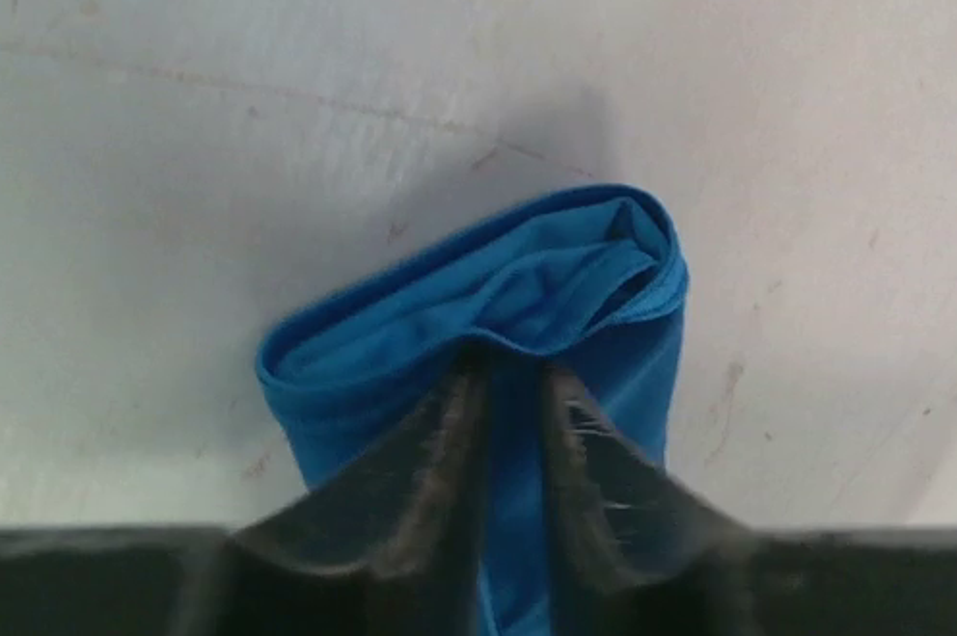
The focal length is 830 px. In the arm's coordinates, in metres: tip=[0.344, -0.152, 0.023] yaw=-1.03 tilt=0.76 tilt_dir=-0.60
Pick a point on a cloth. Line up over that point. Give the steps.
Cloth: pixel (556, 284)
Where the gripper would land: (502, 377)
Gap right in the image ≈ 0.014 m
Gap up in the image ≈ 0.013 m
Image right, in the arm's axes = (cos(yaw), sin(yaw)) = (cos(-1.03), sin(-1.03)) = (0.515, -0.857)
Image up, in the arm's axes = (-sin(yaw), cos(yaw)) = (0.857, 0.515)
Move = gap right × image right + gap up × image up = 0.014 × (0.515, -0.857) + 0.013 × (0.857, 0.515) = (0.018, -0.005) m
Target = tip + move = (0.344, -0.152) + (0.018, -0.005) = (0.362, -0.157) m
Distance to move = √(0.018² + (-0.005)²) = 0.019 m
Lined up to begin with (within 0.02 m)? 0.019 < 0.02, so yes
